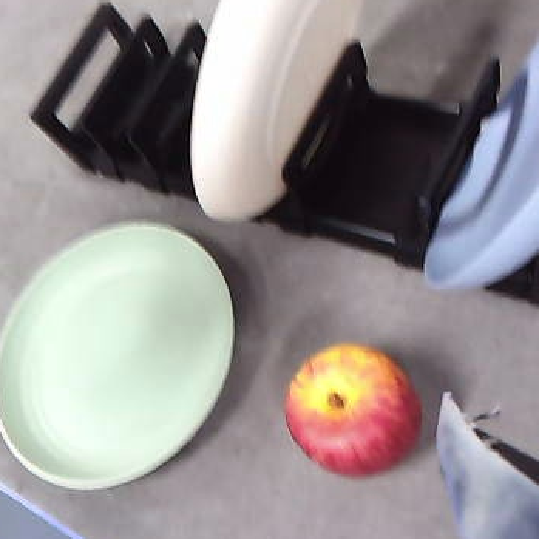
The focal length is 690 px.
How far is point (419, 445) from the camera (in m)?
0.407
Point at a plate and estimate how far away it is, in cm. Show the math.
Position in the image: (111, 359)
Endpoints: (28, 469), (197, 244)
Size in pixels = sqrt((197 - 28)^2 + (469 - 244)^2) = 281 px
True size ≈ 20.0 cm
Distance = focal length * true size / size in pixels = 690 * 20.0 / 281 = 49.1 cm
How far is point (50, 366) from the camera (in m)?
0.547
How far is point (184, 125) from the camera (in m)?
0.568
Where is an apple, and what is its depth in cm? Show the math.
Position in the image: (352, 402)
Endpoints: (305, 362), (401, 458)
Size in pixels = sqrt((401 - 305)^2 + (458 - 362)^2) = 136 px
True size ≈ 7.2 cm
Distance = focal length * true size / size in pixels = 690 * 7.2 / 136 = 36.5 cm
